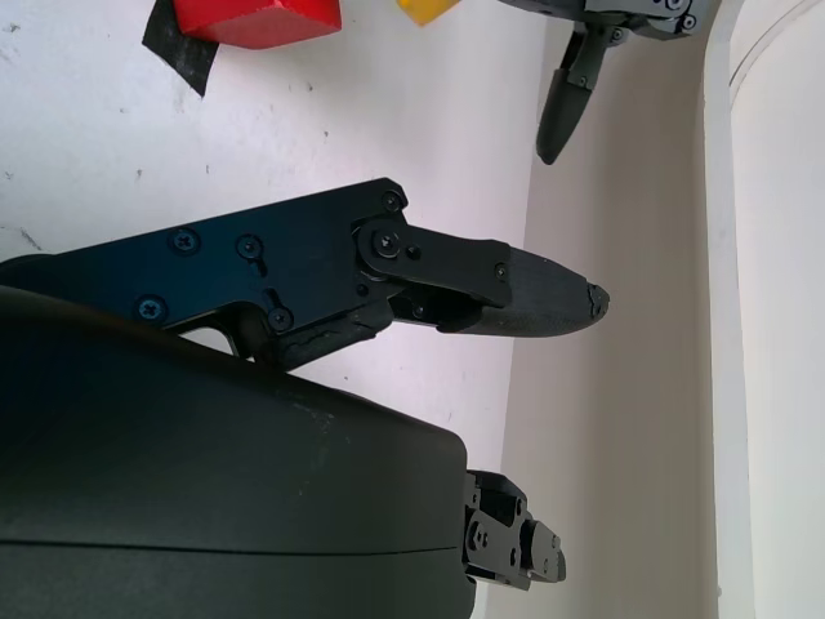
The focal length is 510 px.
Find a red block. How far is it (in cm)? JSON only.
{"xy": [255, 25], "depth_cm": 18.9}
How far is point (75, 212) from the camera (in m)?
0.158
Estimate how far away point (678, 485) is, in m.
0.591
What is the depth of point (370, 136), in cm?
32.0
